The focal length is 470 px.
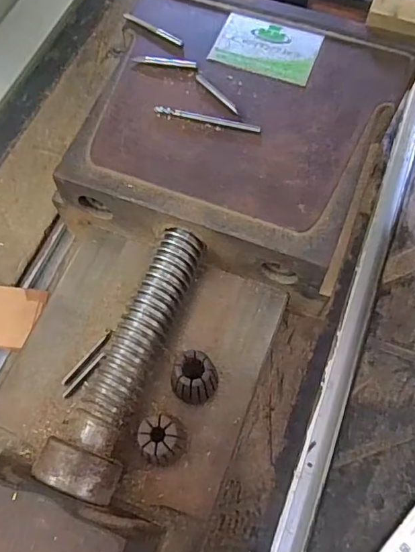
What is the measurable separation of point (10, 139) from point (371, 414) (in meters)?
0.31

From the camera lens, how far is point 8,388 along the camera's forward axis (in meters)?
0.21

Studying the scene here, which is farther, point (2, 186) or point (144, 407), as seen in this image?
point (2, 186)

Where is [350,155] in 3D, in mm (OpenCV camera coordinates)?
(63, -53, 210)

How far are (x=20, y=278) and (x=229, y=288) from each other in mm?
153

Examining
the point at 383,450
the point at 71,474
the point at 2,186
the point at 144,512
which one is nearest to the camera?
the point at 71,474

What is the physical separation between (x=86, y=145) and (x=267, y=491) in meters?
0.20

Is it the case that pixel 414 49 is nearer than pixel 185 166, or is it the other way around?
pixel 185 166

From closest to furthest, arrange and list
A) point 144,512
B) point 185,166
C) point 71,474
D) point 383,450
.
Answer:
1. point 71,474
2. point 144,512
3. point 185,166
4. point 383,450

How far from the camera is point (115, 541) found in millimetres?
148

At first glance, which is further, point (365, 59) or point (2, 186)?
point (2, 186)

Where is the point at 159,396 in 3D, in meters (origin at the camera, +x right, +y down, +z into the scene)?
(-0.021, 0.053, 0.206)

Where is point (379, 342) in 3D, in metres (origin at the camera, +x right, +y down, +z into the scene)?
(0.103, 0.040, 0.282)

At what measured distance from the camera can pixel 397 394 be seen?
0.27 m

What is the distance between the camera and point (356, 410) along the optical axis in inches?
10.46

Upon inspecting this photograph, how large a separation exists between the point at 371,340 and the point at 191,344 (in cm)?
12.6

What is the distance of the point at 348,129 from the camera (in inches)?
8.43

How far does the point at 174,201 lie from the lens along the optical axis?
20.2 cm

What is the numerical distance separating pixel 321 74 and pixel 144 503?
21.1 cm

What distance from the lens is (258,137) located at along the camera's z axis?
0.21 metres

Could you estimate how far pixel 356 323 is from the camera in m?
0.30

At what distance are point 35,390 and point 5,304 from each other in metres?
0.10

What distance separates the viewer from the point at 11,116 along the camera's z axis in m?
0.35
